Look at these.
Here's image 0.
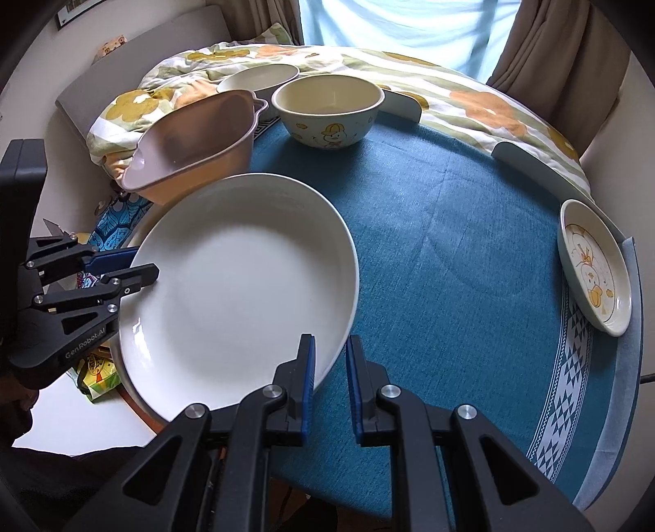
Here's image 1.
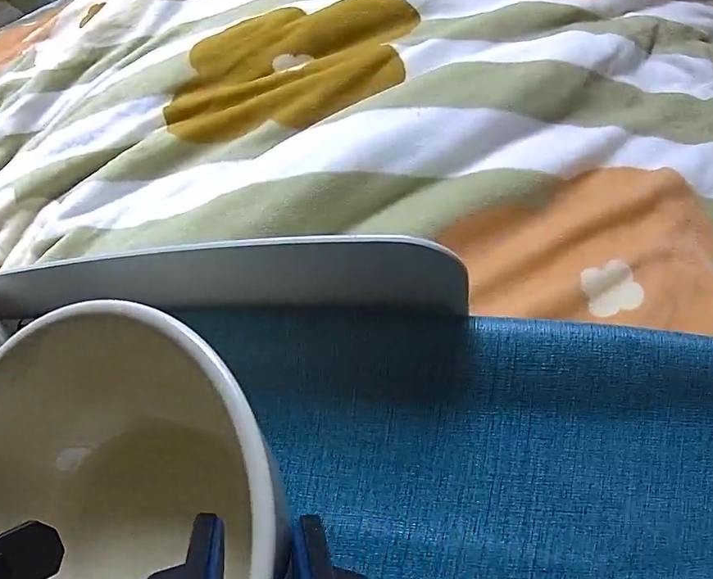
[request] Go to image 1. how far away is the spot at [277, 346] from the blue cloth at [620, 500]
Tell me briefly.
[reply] Approximately 11.0 centimetres.
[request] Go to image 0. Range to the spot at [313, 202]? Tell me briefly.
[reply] The camera is 16.1 centimetres from the spot at [313, 202].
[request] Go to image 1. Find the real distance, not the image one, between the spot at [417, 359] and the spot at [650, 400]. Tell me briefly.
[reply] Roughly 6.9 centimetres in a straight line.
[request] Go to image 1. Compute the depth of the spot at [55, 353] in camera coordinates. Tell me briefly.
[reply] Looks like 11.4 centimetres.
